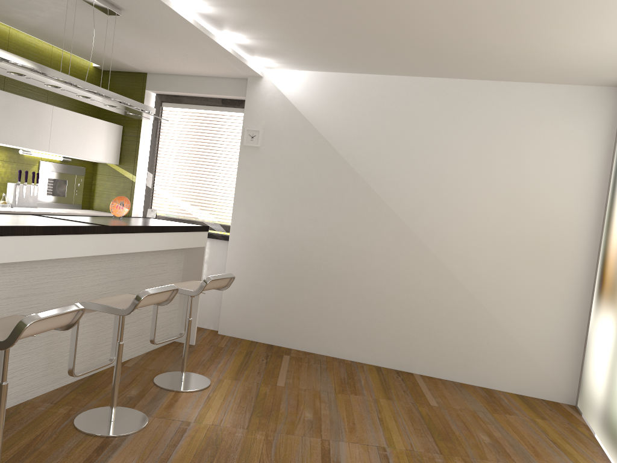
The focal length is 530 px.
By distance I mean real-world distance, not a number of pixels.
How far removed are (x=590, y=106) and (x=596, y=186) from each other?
69 cm

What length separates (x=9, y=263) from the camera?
10.1ft

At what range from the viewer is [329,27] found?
3928 mm

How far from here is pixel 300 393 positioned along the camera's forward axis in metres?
4.10

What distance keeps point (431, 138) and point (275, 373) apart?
2.53 m

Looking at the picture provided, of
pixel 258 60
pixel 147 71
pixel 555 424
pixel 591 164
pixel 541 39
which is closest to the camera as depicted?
pixel 541 39

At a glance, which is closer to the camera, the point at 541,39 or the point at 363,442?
the point at 363,442

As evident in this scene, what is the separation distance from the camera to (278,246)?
537 cm

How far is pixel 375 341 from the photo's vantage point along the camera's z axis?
5108mm

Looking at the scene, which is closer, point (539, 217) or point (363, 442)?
point (363, 442)

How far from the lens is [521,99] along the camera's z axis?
473 centimetres

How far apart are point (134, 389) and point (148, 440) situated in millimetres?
812

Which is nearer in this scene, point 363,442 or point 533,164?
point 363,442

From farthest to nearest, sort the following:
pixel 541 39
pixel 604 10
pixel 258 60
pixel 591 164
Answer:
pixel 258 60 > pixel 591 164 > pixel 541 39 > pixel 604 10

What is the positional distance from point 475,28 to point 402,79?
1453mm

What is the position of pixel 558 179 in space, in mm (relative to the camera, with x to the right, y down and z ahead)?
(2176, -454, 4656)

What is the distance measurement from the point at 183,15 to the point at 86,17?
34.2 inches

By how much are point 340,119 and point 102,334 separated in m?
2.87

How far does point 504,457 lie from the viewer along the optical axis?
11.2 feet

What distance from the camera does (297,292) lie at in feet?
17.4

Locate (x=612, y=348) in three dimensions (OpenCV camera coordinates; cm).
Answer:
(214, 82, 377)

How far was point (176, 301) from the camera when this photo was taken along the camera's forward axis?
5037mm

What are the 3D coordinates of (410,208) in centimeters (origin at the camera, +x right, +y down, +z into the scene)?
(96, -22, 501)
